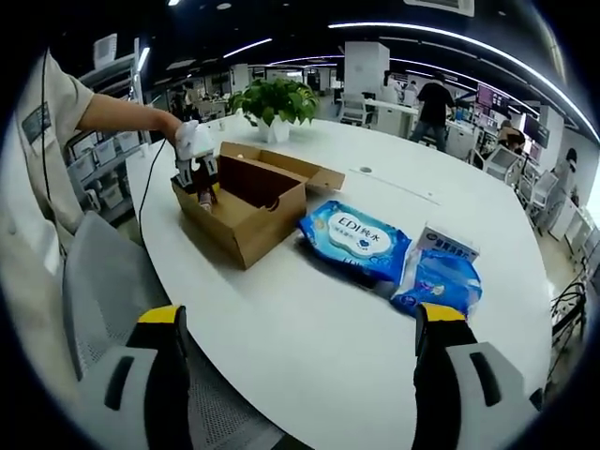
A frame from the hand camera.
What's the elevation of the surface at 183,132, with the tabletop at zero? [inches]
7.8 inches.
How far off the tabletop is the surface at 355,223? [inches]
1.5 inches.
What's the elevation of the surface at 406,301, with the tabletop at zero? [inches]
0.8 inches.
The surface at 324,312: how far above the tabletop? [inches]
0.0 inches.
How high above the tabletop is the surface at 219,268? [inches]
0.0 inches.
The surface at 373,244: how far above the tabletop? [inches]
1.5 inches.
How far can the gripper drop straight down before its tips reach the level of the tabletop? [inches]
5.0 inches.
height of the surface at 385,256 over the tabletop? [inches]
1.4 inches.
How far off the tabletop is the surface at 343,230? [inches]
1.6 inches.
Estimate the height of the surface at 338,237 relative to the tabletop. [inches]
1.5 inches.
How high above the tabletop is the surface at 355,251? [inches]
1.5 inches.
